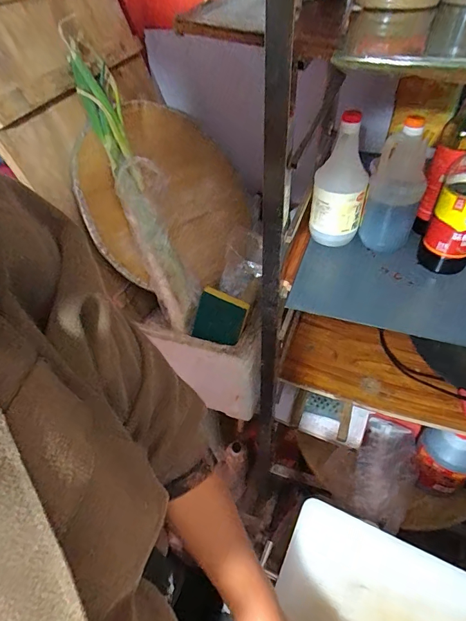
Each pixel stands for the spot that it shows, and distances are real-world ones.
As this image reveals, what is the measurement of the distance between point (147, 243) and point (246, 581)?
23.32 inches

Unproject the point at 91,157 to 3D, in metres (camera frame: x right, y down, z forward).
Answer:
(-0.278, -0.300, 0.756)

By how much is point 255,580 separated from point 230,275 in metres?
0.548

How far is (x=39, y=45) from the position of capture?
692mm

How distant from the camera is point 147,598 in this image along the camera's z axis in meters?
0.298

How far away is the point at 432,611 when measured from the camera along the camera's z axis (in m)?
0.490

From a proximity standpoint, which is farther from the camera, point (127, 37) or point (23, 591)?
point (127, 37)

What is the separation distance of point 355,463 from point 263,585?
26.44 inches

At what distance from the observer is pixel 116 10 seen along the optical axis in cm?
86.4

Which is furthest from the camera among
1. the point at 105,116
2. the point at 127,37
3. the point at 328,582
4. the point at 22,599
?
the point at 127,37

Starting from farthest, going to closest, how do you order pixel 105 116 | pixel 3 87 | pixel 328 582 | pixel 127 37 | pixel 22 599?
pixel 127 37 → pixel 105 116 → pixel 3 87 → pixel 328 582 → pixel 22 599

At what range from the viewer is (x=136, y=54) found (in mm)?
881

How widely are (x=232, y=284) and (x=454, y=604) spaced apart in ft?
1.980

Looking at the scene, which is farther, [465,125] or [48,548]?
[465,125]

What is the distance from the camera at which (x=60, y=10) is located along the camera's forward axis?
74.5 centimetres

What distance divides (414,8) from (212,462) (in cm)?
61.8

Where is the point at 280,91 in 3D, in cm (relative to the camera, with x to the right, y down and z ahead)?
(5.5, -25.2, 44.3)

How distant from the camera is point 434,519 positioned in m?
0.985

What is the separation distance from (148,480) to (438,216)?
0.545m

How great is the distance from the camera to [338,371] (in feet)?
2.971

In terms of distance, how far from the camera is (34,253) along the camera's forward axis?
22.1cm

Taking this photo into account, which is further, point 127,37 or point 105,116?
point 127,37

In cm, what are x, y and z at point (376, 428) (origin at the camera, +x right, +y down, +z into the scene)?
(39.1, 32.3, 105.3)
